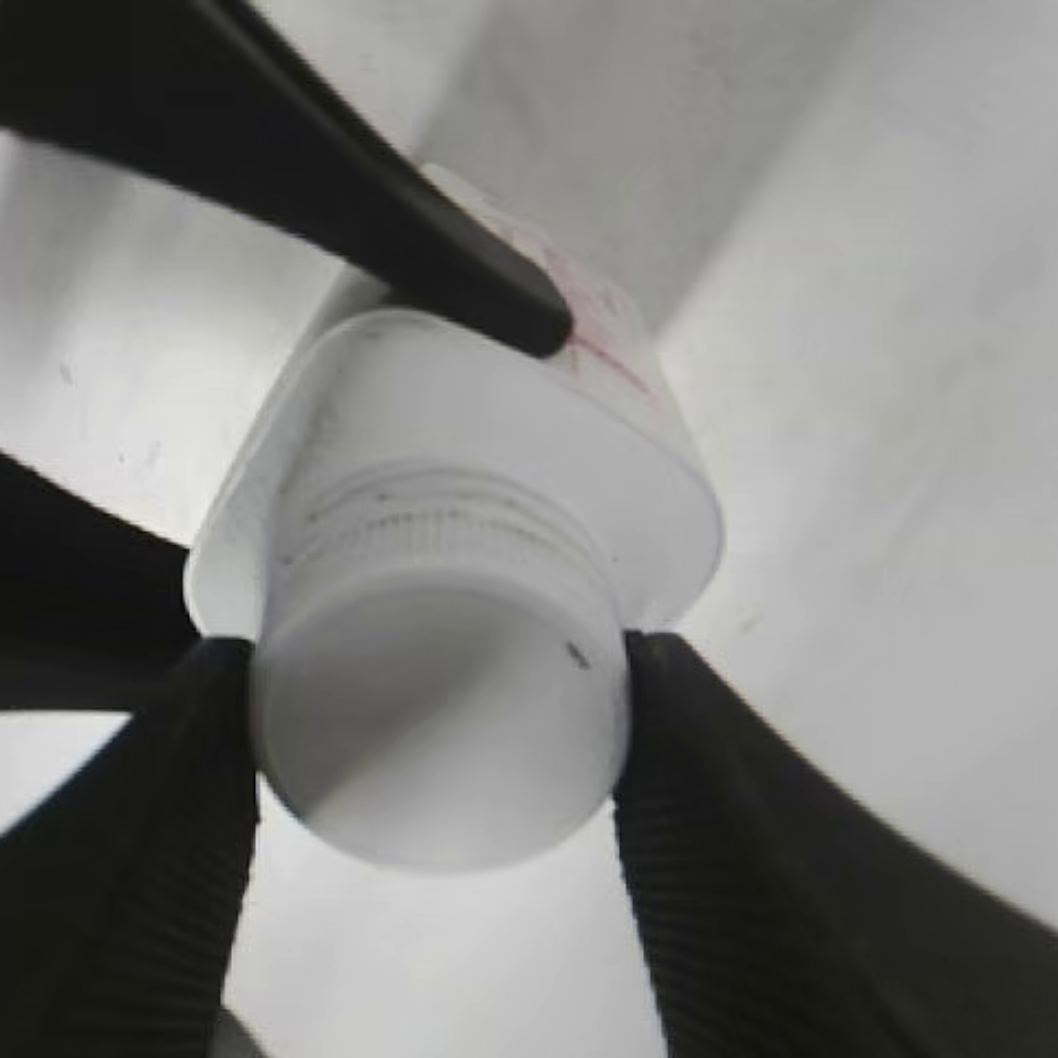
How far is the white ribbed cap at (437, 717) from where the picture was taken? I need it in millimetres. It's about 103 mm away.
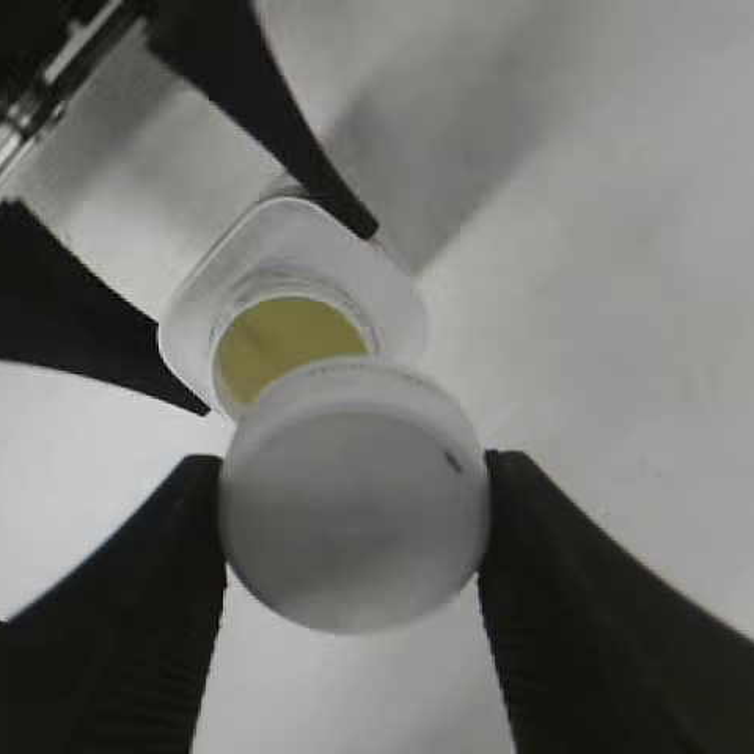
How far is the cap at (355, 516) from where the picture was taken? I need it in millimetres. It's about 104 mm away.
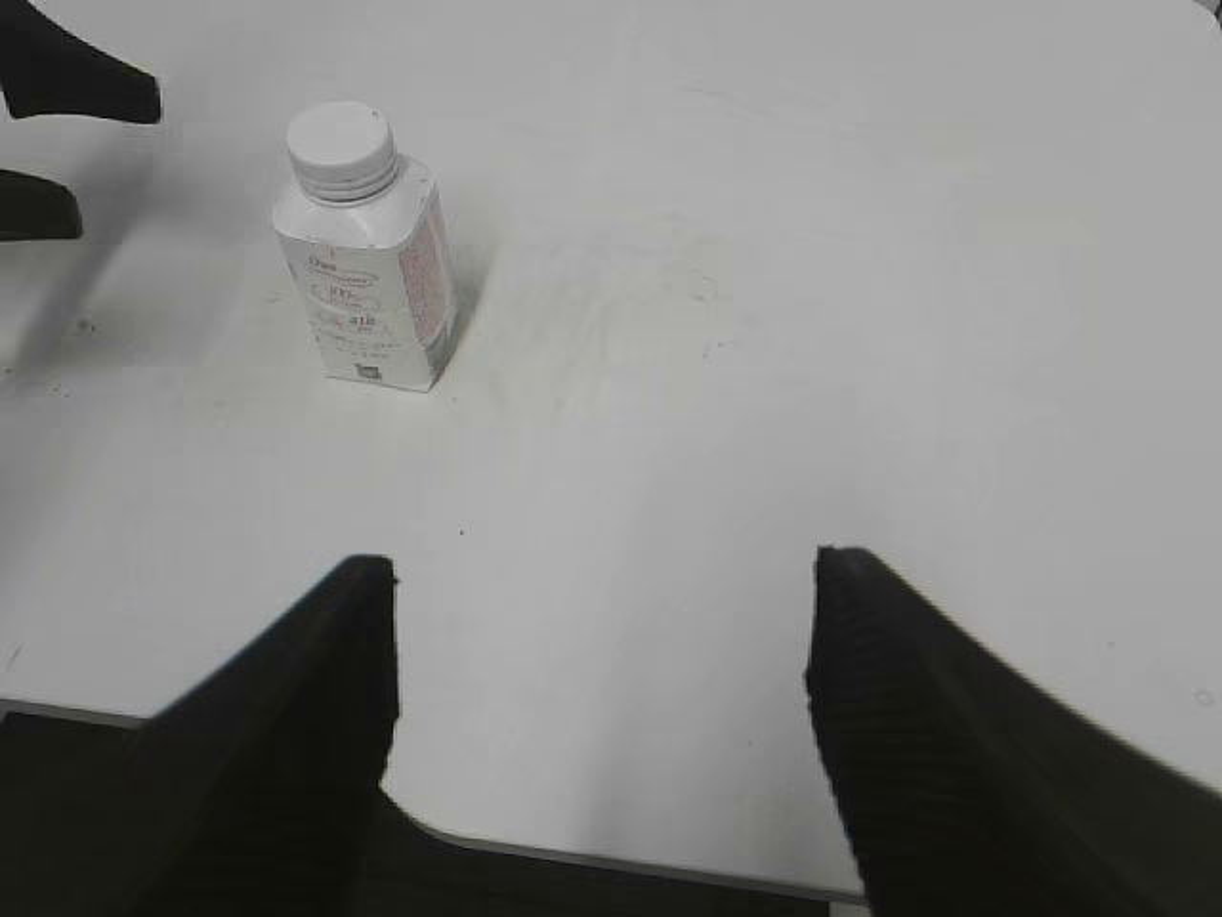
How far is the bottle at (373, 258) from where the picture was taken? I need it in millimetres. It's about 368 mm away.
